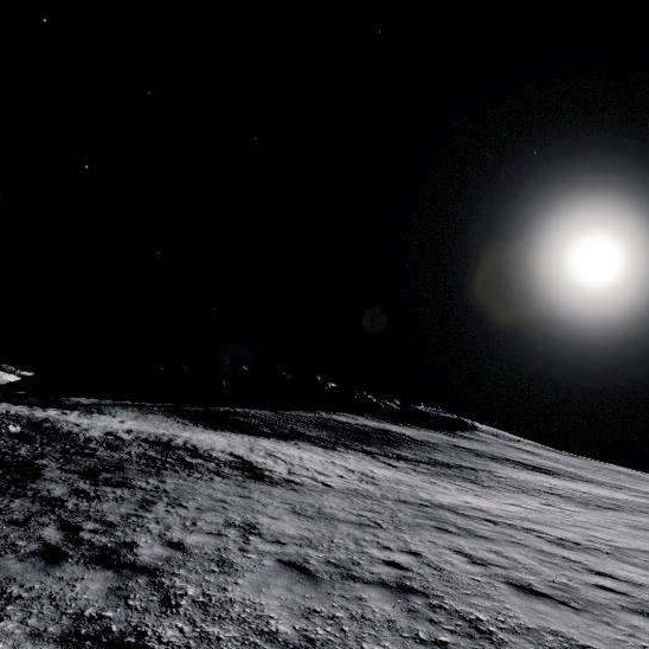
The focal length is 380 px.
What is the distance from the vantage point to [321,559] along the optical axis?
6880 mm

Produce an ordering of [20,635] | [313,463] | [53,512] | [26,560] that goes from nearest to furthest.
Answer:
[20,635], [26,560], [53,512], [313,463]

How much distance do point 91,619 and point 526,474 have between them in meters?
39.8

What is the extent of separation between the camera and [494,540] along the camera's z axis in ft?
32.7

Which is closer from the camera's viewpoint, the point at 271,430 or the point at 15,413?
the point at 15,413

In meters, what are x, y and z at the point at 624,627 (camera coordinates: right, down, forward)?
(4.40, 4.50, 5.50)

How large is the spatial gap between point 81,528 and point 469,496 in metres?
17.6

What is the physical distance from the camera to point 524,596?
6.21m

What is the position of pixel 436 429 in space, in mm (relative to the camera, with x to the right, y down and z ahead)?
(19975, 19593, 67850)

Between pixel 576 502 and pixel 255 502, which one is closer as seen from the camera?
pixel 255 502

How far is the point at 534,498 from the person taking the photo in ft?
70.8

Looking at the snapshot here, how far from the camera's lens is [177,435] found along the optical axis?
2571cm

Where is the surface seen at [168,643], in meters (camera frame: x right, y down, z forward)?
(-1.69, 3.49, 3.91)

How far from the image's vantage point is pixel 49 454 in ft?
53.3

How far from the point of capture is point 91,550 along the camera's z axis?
6405 mm

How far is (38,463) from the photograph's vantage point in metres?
14.1

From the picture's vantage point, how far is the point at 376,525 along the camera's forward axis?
32.9 ft

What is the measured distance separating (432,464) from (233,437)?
16616 millimetres

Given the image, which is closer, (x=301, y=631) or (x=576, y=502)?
(x=301, y=631)

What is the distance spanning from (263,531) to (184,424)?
29916mm

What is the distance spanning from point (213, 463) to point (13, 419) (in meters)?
14.8

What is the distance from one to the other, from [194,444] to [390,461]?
15285 mm

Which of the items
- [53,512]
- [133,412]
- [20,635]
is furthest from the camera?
[133,412]
